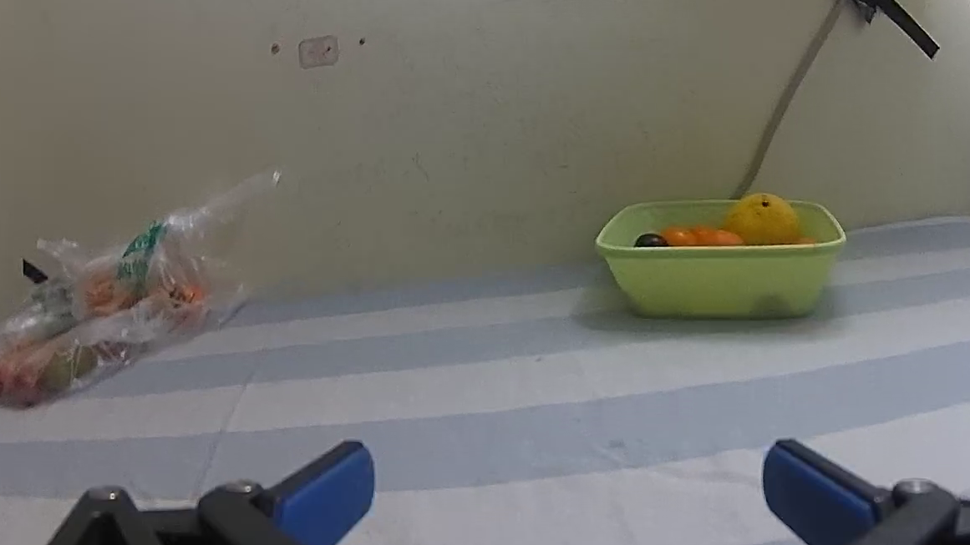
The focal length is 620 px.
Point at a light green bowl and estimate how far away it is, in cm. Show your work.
Location: (667, 281)
Opposite edges: (604, 259), (835, 259)
Size in pixels = 835 - 604 = 231 px
Physical size ~ 15.5 cm
Distance = focal length * physical size / size in pixels = 620 * 15.5 / 231 = 41.6 cm
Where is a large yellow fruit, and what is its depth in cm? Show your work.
Location: (764, 217)
Opposite edges: (725, 220), (798, 218)
Size in pixels = sqrt((798 - 725)**2 + (220 - 218)**2) = 73 px
Physical size ~ 6.0 cm
Distance = focal length * physical size / size in pixels = 620 * 6.0 / 73 = 51.0 cm
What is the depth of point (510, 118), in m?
0.515
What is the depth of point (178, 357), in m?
0.426
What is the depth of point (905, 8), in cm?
52.1
